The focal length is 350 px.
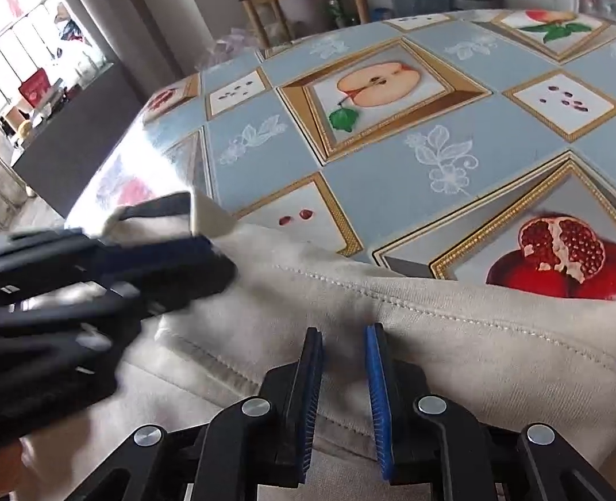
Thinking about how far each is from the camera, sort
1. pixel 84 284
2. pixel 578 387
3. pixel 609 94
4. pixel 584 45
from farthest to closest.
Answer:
pixel 584 45
pixel 609 94
pixel 84 284
pixel 578 387

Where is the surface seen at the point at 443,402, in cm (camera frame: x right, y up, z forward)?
(3.2, -3.6, 7.4)

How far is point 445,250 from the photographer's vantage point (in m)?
0.141

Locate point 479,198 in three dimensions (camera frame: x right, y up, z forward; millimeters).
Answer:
(79, 24, 148)

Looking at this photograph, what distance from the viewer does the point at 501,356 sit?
95 millimetres

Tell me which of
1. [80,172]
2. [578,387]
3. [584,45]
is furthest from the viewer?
[80,172]

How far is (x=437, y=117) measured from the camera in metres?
0.186

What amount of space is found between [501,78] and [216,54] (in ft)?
4.296

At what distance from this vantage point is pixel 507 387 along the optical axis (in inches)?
3.55

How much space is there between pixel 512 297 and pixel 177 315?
0.139 m

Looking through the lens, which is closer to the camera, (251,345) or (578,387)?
(578,387)

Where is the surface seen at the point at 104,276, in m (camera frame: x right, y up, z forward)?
(-0.081, -0.010, 0.122)

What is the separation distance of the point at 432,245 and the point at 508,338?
0.057 m

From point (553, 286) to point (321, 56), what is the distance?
25.9 centimetres

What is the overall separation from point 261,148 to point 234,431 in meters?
0.188

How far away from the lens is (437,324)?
0.359 ft

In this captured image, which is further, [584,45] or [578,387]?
[584,45]

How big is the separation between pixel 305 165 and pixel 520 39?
211 millimetres

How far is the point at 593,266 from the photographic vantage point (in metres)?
0.112

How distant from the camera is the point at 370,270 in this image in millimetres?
137

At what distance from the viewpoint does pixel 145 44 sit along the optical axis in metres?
1.127

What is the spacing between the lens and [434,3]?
1.095 metres

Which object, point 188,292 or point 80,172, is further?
point 80,172
